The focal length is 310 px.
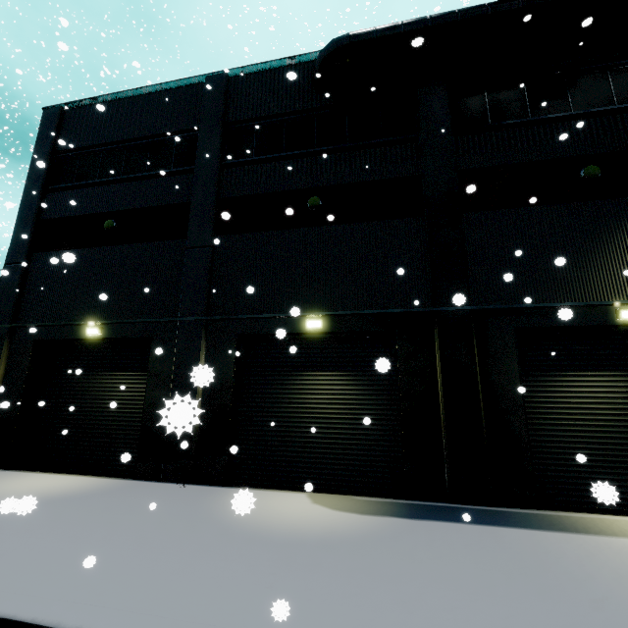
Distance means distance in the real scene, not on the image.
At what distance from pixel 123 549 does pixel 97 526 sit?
4.45 ft

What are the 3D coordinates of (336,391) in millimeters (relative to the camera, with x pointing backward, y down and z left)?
(-9344, 2292, -657)

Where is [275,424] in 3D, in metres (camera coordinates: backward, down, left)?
(-9.48, 3.33, 1.17)

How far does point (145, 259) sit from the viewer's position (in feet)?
37.4

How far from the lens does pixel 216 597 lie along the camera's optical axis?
4164 millimetres

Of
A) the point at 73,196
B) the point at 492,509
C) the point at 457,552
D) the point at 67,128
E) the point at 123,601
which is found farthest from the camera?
the point at 67,128

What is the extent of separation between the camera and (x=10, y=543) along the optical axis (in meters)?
5.57

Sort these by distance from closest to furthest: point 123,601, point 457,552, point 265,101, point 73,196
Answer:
point 123,601 < point 457,552 < point 265,101 < point 73,196

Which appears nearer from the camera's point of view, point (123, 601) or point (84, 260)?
point (123, 601)

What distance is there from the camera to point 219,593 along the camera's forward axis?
4250mm

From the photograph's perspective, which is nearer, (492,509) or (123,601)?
(123,601)

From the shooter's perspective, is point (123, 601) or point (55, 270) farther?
point (55, 270)

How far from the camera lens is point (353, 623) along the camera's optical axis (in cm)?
371

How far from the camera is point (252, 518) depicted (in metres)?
6.70

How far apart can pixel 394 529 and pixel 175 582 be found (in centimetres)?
403

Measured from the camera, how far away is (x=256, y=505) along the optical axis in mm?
7422

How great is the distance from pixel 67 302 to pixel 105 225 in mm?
3222

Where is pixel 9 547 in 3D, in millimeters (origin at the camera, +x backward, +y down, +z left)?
(-5426, 4027, 5265)

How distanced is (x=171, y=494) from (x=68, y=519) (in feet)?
7.17

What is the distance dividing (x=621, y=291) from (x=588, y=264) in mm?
1014

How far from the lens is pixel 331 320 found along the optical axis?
31.2 ft

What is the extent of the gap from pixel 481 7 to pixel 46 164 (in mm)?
17037

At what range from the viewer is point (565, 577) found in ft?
15.4
